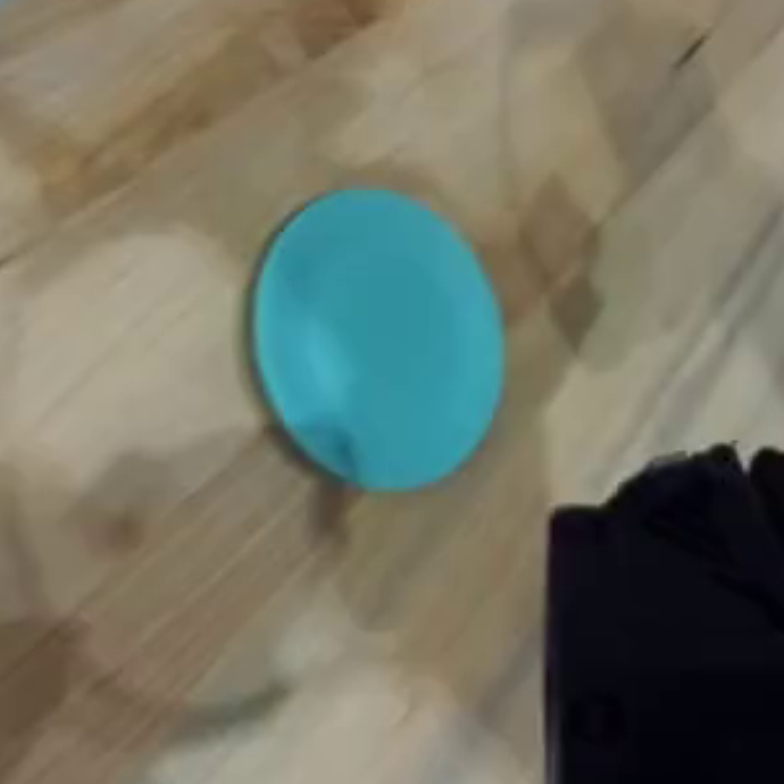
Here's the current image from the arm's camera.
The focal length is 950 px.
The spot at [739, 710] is 238 millimeters above the table.
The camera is 299 millimeters above the table.
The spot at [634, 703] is 230 millimeters above the table.
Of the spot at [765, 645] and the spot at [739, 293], the spot at [765, 645] is higher.
